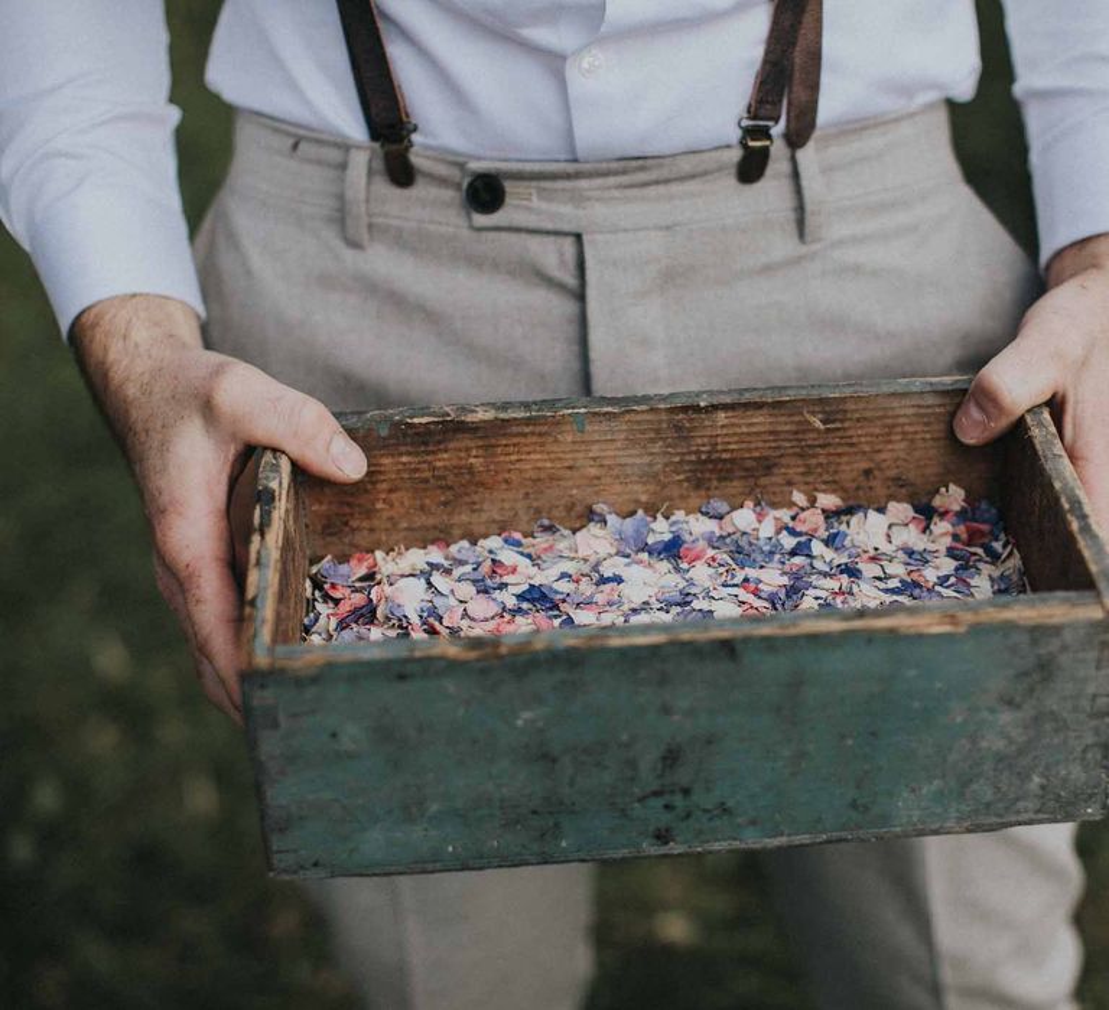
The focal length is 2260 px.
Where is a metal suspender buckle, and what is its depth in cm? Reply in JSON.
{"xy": [399, 155], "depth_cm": 121.1}
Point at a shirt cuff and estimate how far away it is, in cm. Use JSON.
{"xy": [111, 251], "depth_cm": 125.0}
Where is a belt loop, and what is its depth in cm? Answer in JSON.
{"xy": [355, 198], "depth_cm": 123.1}
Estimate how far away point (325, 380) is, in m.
1.280
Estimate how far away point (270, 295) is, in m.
1.277
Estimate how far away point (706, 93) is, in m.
1.186
